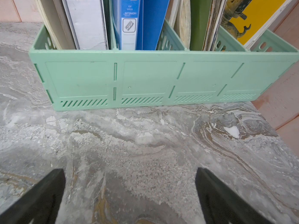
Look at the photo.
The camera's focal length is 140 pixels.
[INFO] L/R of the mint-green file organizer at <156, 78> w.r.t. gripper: right
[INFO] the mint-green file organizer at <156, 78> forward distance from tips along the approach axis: 0.108 m
